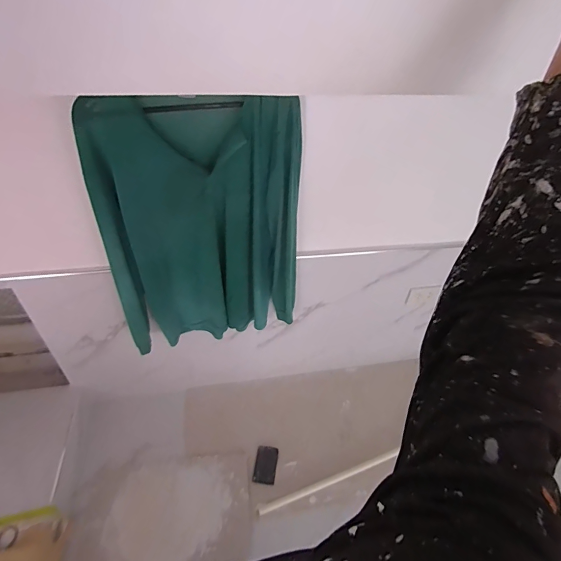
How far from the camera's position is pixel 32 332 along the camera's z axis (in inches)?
48.77

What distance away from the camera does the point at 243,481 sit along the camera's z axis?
46.58 inches

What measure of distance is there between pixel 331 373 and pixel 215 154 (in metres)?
0.944

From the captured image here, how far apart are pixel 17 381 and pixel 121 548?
2.338 feet

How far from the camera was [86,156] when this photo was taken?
0.714 meters

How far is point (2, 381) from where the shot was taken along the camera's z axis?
1323mm

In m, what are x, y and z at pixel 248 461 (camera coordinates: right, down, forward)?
(-0.109, 0.611, 1.223)

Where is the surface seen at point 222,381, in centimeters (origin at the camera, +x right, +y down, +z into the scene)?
(-22.1, 38.5, 137.7)

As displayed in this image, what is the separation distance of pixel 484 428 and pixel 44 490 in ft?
4.521

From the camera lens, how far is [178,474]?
1186mm

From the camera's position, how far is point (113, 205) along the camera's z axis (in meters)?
0.791

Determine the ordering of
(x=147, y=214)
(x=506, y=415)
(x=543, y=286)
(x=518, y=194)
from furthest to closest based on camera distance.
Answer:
(x=147, y=214) → (x=518, y=194) → (x=543, y=286) → (x=506, y=415)

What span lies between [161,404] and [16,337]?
536 mm

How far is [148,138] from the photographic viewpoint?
0.709 m

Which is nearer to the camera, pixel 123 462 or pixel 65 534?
pixel 65 534

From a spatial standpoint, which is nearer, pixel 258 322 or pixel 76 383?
pixel 258 322

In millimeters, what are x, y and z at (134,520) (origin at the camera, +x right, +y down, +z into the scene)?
(-441, 725, 1093)

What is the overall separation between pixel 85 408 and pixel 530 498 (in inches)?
56.10

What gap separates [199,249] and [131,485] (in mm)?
818

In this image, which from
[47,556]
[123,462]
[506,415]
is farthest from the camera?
[123,462]

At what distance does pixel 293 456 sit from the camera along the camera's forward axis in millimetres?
1269

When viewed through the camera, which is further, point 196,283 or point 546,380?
point 196,283

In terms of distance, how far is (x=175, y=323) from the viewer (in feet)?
3.554
